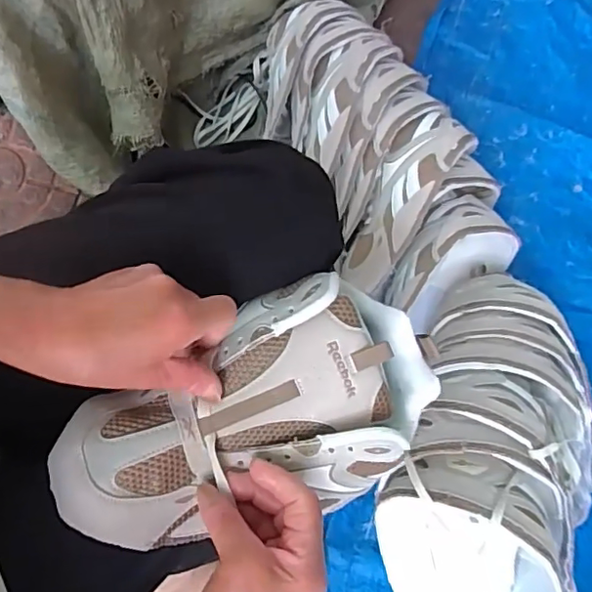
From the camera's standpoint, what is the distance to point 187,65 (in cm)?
70.2

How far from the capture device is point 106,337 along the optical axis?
10.78 inches

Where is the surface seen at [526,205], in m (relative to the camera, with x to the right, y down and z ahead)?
(0.297, -0.124, 0.810)

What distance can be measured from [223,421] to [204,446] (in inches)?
0.74

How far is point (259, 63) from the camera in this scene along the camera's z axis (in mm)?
737

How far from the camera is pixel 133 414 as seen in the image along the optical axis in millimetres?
329

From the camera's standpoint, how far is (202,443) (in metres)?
0.328

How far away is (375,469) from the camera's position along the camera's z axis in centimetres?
35.9

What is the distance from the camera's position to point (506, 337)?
0.635 metres

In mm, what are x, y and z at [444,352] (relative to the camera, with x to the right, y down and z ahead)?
(153, 61, 651)

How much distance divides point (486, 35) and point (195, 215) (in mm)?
701

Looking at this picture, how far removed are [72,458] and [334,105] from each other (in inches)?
20.15

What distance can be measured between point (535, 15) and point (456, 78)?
0.160 metres

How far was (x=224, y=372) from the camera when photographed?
0.337 metres

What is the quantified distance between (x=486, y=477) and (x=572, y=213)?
428 millimetres

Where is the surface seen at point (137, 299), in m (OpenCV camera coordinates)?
(-0.086, 0.002, 0.281)

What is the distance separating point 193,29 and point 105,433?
0.565 m

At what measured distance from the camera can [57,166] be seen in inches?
24.04
